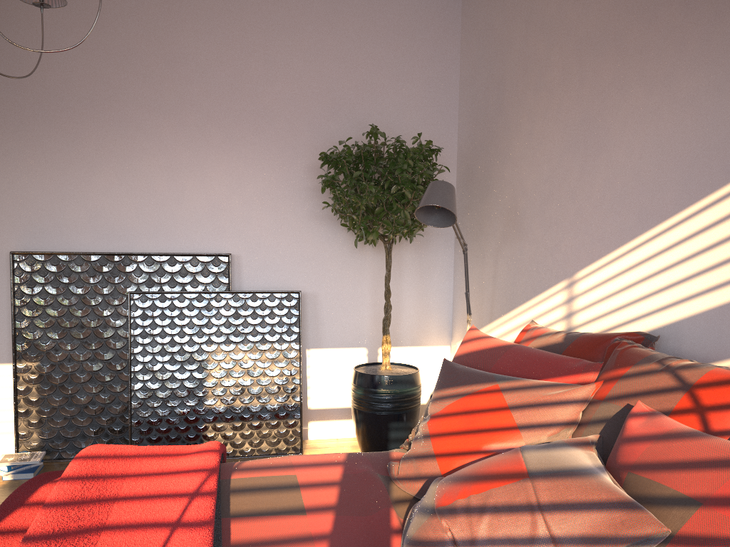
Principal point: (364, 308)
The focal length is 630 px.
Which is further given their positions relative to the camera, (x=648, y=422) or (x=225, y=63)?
(x=225, y=63)

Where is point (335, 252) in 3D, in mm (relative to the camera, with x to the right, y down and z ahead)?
(-194, -366, 4139)

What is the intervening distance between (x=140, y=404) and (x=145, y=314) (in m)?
0.53

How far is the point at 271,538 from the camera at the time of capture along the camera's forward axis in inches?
66.3

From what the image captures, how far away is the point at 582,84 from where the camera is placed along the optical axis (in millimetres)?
2767

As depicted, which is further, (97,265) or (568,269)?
(97,265)

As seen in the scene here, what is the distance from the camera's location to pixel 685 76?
215cm

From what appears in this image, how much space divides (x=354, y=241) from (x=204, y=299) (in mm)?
1037

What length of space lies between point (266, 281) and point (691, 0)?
108 inches

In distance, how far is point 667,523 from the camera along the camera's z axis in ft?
4.11

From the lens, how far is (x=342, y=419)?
14.0 ft

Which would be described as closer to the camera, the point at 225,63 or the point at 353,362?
the point at 225,63

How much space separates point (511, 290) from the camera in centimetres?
346

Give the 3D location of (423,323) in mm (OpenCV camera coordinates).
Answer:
(398, 106, 4324)

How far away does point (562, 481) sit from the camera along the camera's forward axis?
139 centimetres

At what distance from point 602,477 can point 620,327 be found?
49.5 inches

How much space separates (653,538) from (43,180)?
12.1 feet

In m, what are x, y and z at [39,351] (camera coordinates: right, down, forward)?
(-1.91, 0.25, 3.70)

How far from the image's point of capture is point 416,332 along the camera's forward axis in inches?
170

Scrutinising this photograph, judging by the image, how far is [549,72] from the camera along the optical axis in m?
3.04

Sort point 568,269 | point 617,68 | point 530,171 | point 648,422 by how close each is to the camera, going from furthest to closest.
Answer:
point 530,171 > point 568,269 > point 617,68 > point 648,422

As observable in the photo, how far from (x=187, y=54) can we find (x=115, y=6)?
0.47m

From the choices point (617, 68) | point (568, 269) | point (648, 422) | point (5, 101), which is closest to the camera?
point (648, 422)
